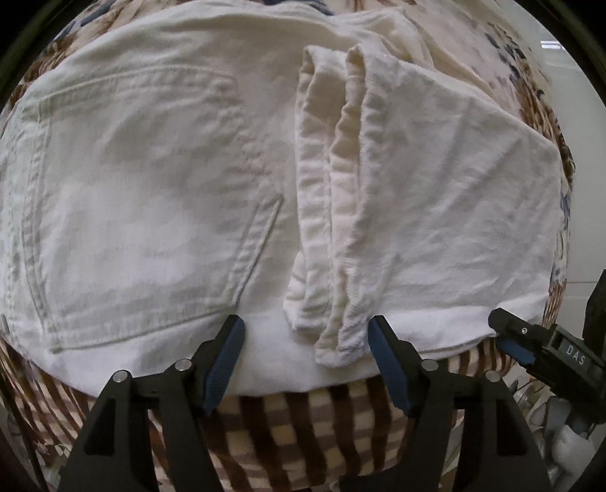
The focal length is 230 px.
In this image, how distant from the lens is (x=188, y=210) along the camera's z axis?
10.4cm

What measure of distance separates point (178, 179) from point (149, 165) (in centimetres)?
1.9

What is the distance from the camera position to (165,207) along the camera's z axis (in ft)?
0.33

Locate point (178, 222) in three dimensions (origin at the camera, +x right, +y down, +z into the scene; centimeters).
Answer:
(-6.0, -1.8, 10.3)

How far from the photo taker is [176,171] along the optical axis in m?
0.10

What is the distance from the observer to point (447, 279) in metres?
0.13

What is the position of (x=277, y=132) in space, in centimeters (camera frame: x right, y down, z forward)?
(-1.3, -6.8, 11.4)

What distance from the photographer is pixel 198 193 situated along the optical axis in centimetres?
10.4

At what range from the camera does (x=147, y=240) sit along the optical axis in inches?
3.84

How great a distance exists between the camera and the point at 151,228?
0.323 ft

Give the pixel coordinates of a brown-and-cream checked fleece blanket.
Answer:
[288,424]

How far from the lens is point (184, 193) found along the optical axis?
10.2cm
